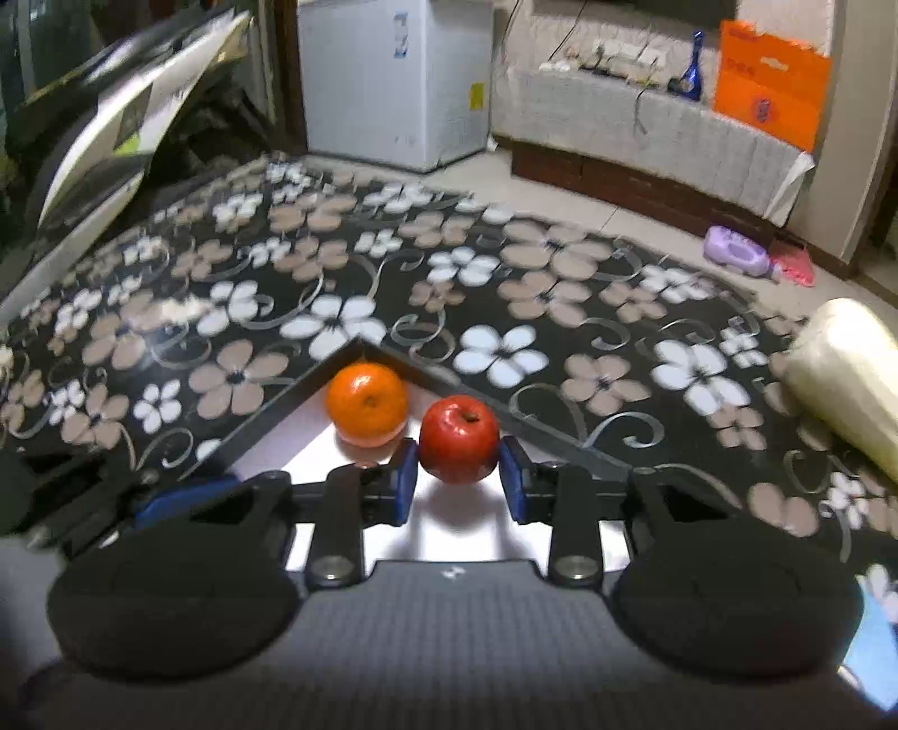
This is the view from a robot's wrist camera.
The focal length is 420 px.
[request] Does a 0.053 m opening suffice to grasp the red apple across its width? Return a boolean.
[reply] True
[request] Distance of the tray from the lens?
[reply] 0.190 m
